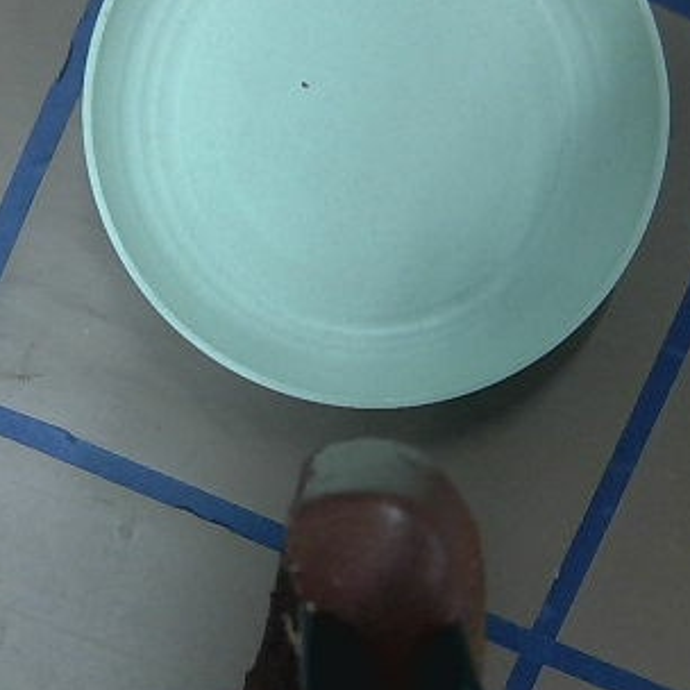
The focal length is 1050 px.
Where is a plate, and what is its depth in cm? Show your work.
Location: (377, 112)
Opposite edges: (82, 112), (668, 112)
Apparent size = 668 - 82 = 586 px
Physical size ≈ 20.1 cm
Depth = focal length * physical size / apparent size = 1050 * 20.1 / 586 = 36.0 cm
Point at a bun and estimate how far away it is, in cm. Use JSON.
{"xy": [384, 561], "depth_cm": 14.5}
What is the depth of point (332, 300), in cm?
37.9
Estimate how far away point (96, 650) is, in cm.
38.6
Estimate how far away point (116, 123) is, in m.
0.362
